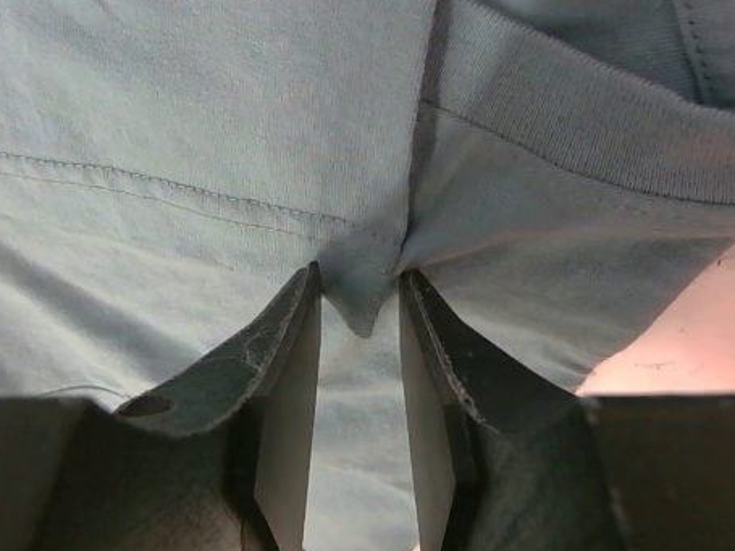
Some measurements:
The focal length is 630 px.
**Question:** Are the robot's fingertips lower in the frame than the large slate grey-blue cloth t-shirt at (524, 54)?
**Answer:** yes

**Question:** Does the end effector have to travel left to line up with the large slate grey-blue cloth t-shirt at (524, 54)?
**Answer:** no

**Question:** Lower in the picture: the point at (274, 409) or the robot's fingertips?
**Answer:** the point at (274, 409)

